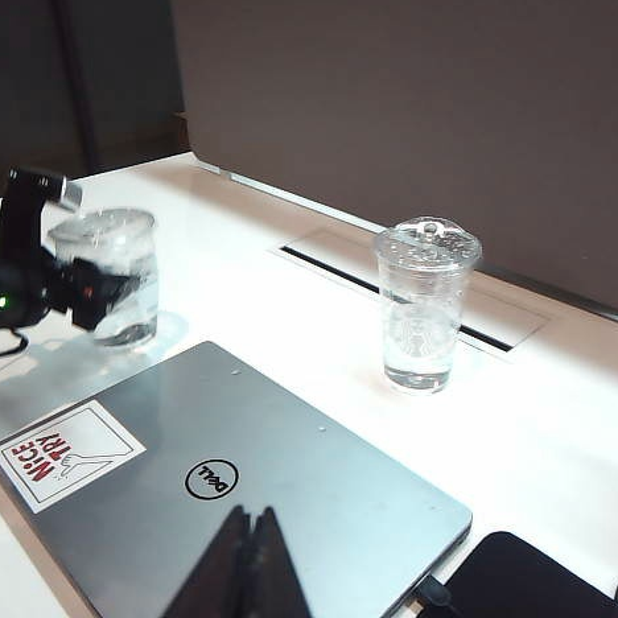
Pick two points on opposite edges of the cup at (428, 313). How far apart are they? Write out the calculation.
True span ≈ 16.6 cm
Edges: (428, 217), (428, 392)
Span in pixels = 392 - 217 = 175 px
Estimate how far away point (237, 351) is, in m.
0.65
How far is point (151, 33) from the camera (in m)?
2.85
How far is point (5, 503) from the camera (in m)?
0.47
